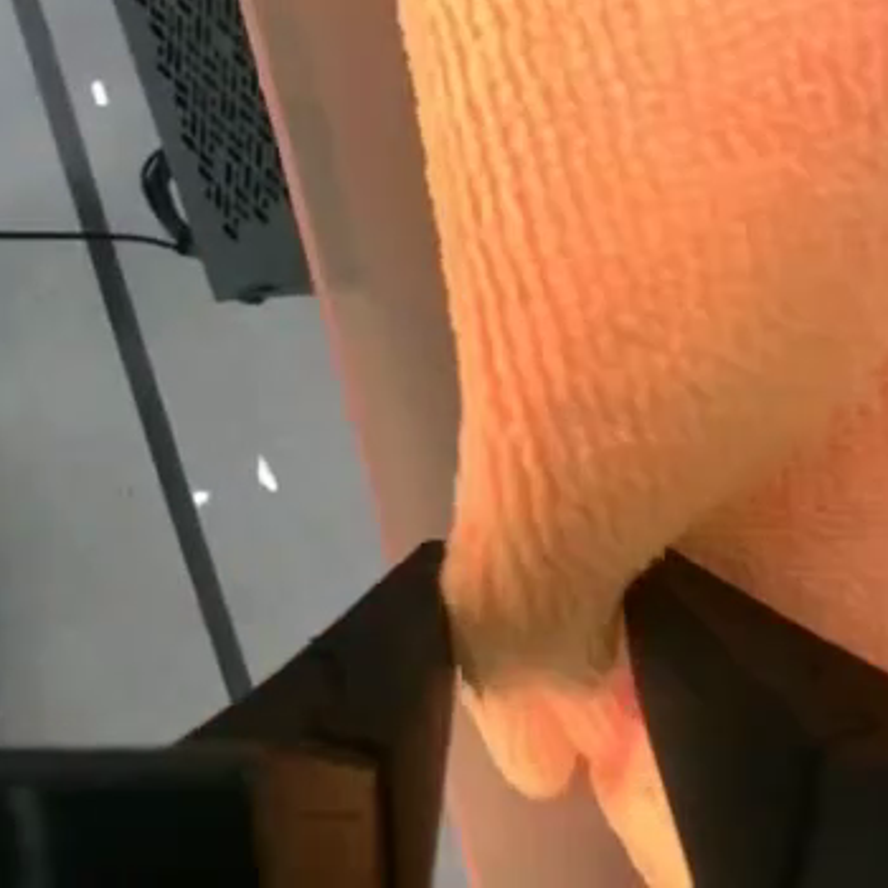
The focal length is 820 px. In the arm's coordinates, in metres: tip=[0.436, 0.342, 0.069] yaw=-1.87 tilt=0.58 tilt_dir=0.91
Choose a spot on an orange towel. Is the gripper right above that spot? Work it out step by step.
Orange towel: at (536, 640)
Going straight down, the gripper lands at: (544, 583)
Gap right in the picture ~ 0.007 m
Gap up in the picture ~ -0.001 m
Picture right, in the arm's axes = (cos(yaw), sin(yaw)) = (cos(-1.87), sin(-1.87)) = (-0.295, -0.956)
Picture up, in the arm's axes = (-sin(yaw), cos(yaw)) = (0.956, -0.295)
Move = gap right * picture right + gap up * picture up = 0.007 * (-0.295, -0.956) + (-0.001) * (0.956, -0.295) = (-0.003, -0.006) m
Goal = tip + move = (0.436, 0.342) + (-0.003, -0.006) = (0.433, 0.336) m
Distance to move = sqrt((-0.003)**2 + (-0.006)**2) = 0.007 m
Lined up (within 0.02 m)? 0.007 < 0.02, so yes
